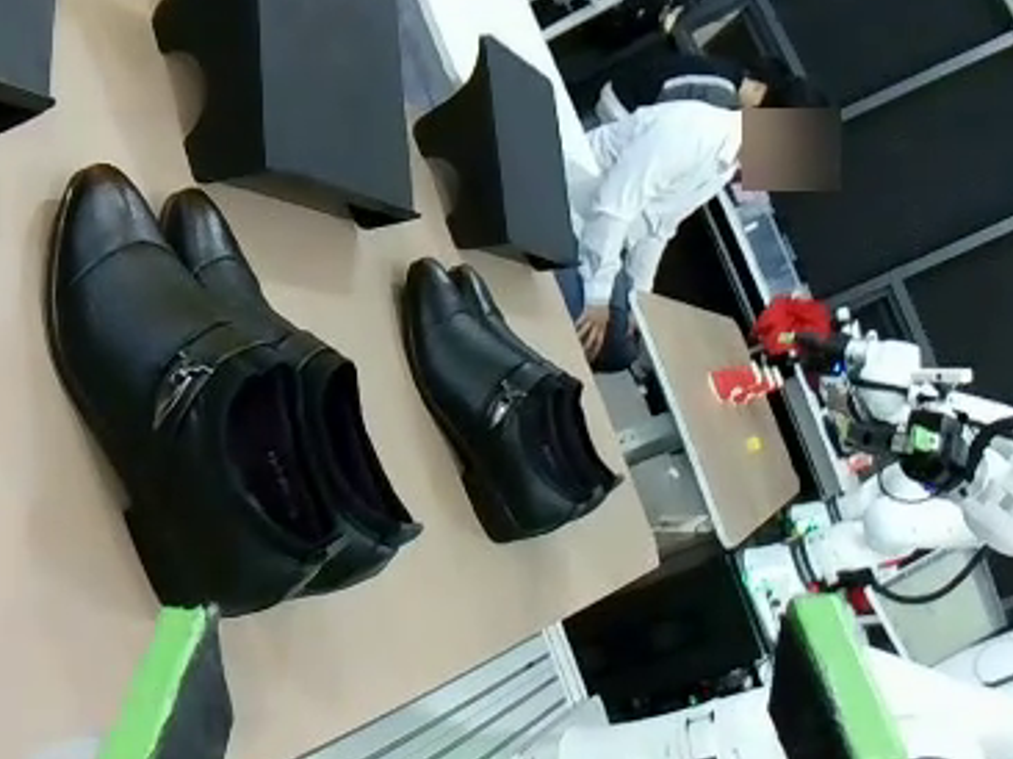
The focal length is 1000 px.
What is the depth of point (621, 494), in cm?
121.7
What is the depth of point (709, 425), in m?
2.243
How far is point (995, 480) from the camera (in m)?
1.134
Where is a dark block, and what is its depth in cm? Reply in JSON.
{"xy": [494, 131], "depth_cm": 106.5}
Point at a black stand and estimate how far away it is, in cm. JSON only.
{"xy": [283, 20], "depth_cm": 70.6}
